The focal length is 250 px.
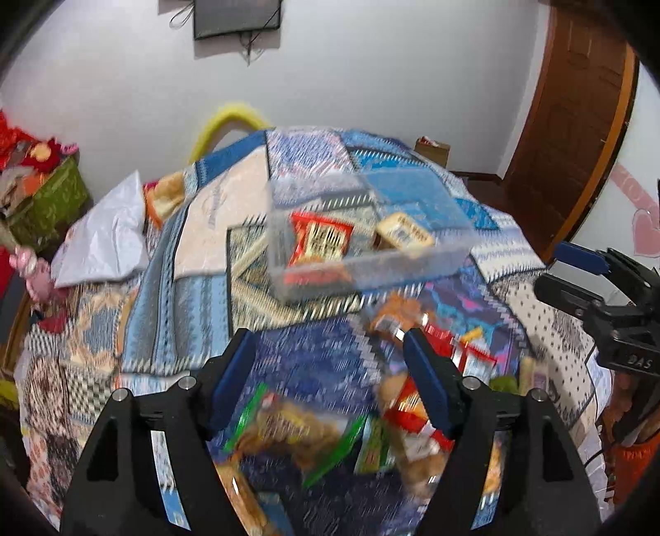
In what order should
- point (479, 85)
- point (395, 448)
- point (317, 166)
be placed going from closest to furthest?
point (395, 448)
point (317, 166)
point (479, 85)

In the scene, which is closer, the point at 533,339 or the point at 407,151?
the point at 533,339

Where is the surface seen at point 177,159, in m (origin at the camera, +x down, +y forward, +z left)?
(-0.588, 1.125, 0.844)

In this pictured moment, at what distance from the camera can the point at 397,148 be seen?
2.066 ft

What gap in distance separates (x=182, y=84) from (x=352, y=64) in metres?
0.868

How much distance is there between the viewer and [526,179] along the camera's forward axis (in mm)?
1532

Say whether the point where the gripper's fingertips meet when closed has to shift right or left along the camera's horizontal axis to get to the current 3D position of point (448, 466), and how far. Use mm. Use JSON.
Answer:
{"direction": "right", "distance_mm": 29}

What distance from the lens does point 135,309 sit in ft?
0.983

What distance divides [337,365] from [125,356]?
0.286 m

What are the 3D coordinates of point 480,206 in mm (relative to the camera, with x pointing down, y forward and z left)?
(-130, 475, -327)

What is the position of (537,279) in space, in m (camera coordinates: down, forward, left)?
(0.009, 0.124, -0.134)

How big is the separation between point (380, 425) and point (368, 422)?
0.039 ft

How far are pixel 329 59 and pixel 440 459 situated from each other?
4.754ft

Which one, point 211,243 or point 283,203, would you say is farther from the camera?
point 283,203

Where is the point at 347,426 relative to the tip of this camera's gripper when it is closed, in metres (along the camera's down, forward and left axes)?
(0.105, 0.060, -0.015)

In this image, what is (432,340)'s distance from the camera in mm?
223

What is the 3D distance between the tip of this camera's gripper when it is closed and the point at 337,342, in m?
0.150

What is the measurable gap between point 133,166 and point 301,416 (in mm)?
1544

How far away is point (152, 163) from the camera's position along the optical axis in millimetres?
1069

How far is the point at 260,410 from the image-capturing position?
19.3 centimetres

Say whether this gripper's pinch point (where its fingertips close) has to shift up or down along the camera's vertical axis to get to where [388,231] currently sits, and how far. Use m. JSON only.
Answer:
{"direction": "up", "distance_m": 0.081}

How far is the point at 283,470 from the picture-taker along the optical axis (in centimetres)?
17.3

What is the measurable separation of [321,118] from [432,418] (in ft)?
4.708

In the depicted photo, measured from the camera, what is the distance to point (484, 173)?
1.830 meters

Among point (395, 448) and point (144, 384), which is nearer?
point (395, 448)

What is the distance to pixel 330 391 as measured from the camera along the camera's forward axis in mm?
232

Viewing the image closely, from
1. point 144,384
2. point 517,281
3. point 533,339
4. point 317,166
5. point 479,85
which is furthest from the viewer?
point 479,85
